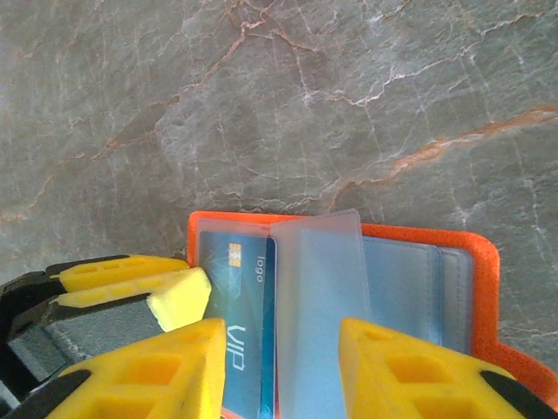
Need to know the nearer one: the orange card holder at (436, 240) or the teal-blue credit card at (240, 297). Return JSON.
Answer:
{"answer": "orange card holder"}
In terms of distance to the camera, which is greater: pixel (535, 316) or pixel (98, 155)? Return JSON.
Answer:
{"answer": "pixel (98, 155)"}
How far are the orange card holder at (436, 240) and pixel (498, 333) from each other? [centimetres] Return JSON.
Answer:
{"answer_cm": 3.5}
